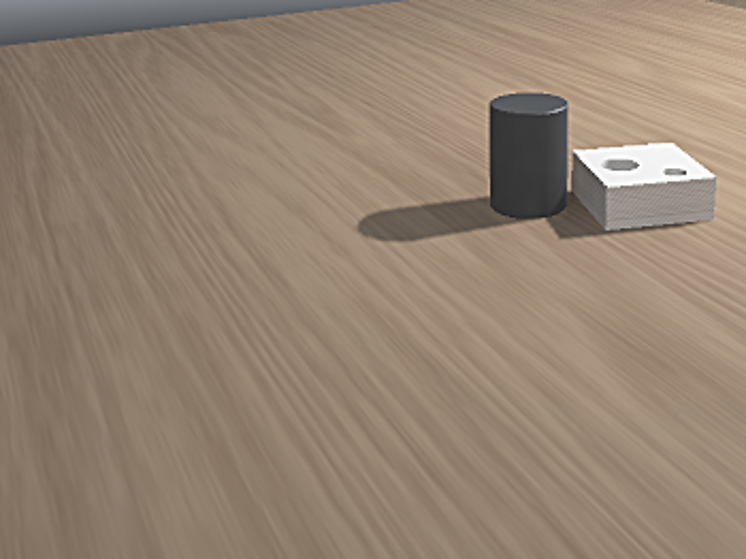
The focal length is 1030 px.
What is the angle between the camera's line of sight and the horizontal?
25°.
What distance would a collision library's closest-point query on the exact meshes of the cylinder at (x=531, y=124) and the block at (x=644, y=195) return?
0.4 inches.
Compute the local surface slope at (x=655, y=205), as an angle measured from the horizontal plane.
90°.
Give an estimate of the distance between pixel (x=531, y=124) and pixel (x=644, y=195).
3.2 inches.
